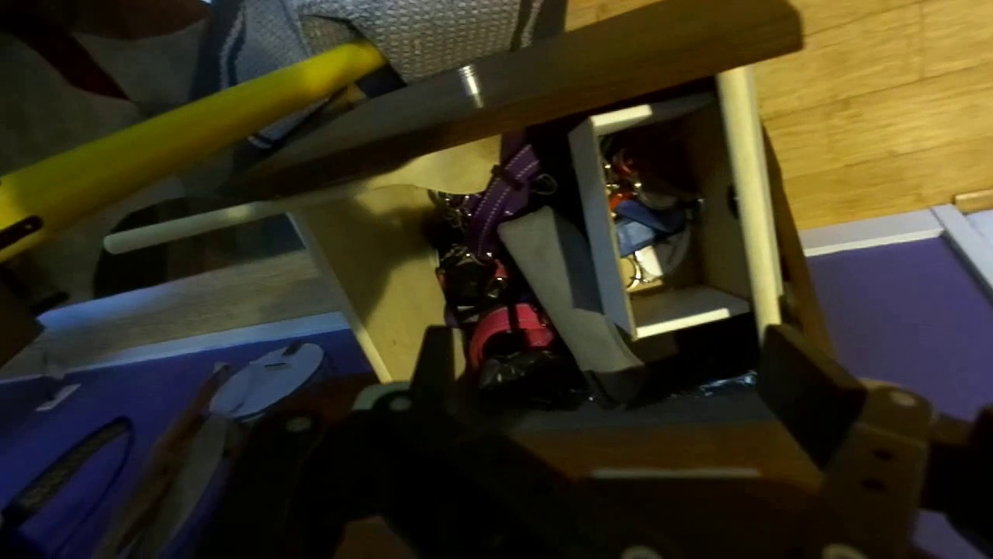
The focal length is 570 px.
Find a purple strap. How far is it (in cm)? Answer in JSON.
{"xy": [498, 204], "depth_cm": 47.5}
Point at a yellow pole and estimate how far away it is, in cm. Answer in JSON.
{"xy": [60, 189], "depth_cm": 53.5}
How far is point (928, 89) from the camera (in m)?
1.093
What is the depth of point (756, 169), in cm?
29.9
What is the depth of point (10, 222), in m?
0.492
